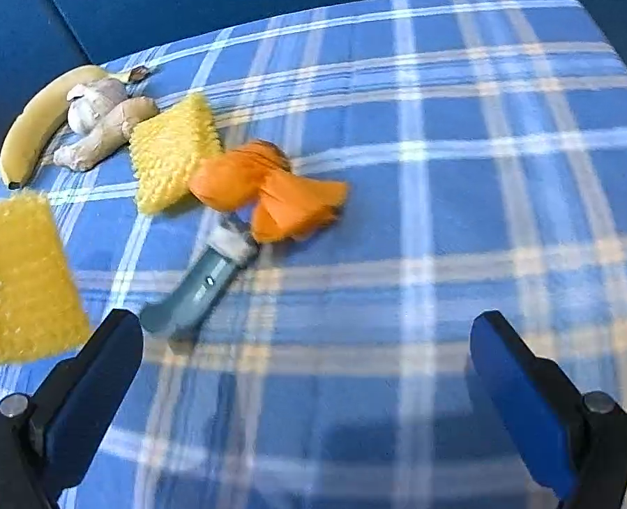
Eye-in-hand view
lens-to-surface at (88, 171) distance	0.28 m
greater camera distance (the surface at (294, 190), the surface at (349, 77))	The surface at (349, 77)
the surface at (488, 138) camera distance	0.20 m
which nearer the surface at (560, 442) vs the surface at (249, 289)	The surface at (560, 442)
